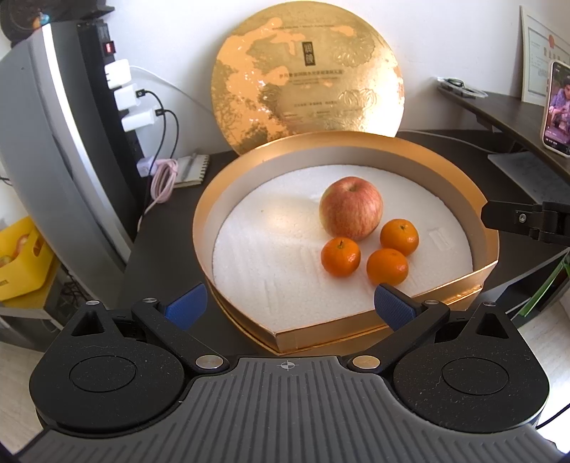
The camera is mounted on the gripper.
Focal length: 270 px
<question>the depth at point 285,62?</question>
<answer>Approximately 40.9 cm.</answer>
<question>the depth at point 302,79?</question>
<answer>Approximately 42.3 cm.</answer>
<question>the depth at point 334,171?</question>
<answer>Approximately 45.2 cm.</answer>
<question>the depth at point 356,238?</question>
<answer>Approximately 31.0 cm.</answer>
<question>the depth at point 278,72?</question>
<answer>Approximately 41.4 cm.</answer>
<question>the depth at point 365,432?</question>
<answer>Approximately 3.7 cm.</answer>
